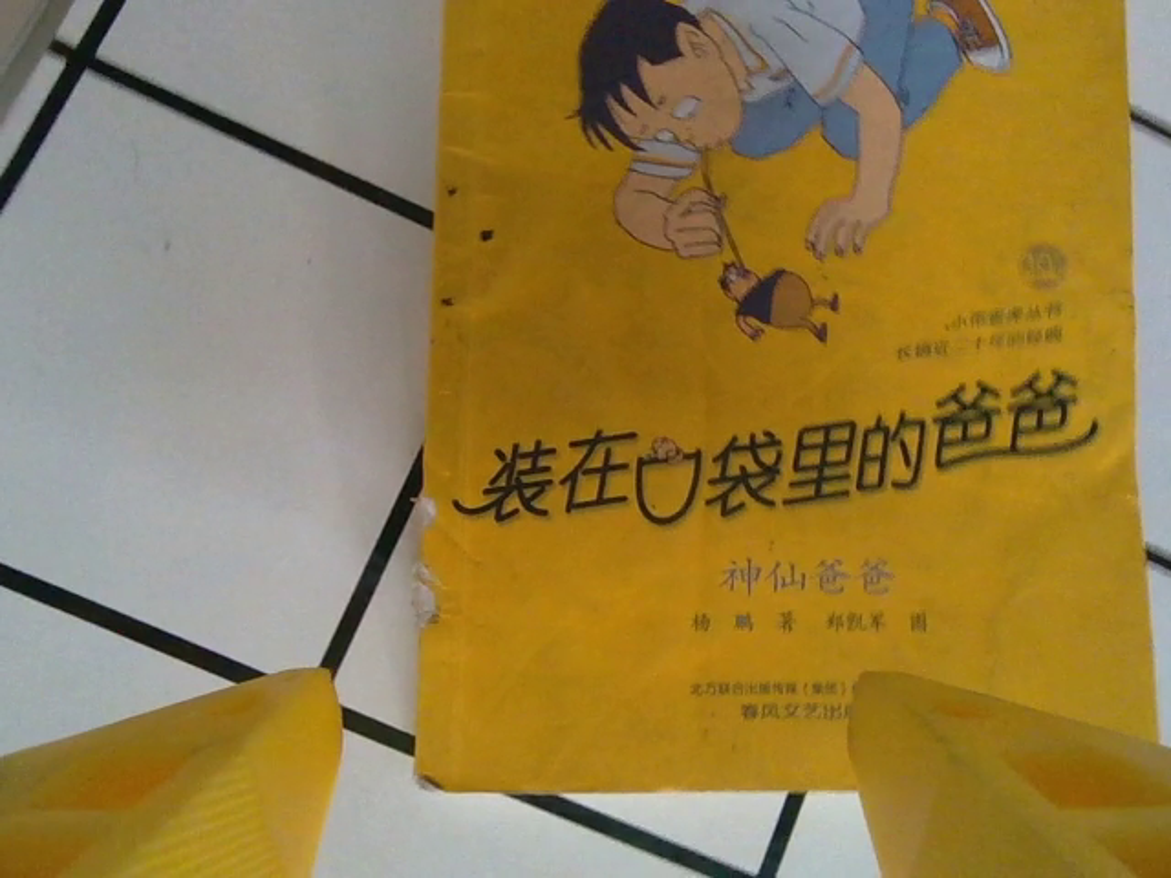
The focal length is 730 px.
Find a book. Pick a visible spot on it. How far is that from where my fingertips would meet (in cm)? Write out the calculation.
Where the fingertips would meet: at (592, 706), depth ≈ 9.4 cm
Book: at (767, 403), depth ≈ 14.1 cm
Ahead = object depth - fingertip depth = 14.1 - 9.4 = 4.7 cm
Right of the fingertips ≈ 3.5 cm
Down from the fingertips ≈ -4.2 cm
Total distance = √(ahead² + right² + down²) = √(4.7² + 3.5² + (-4.2)²) = 7.2 cm
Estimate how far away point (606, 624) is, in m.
0.136
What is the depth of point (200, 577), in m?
0.142
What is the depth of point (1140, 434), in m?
0.168
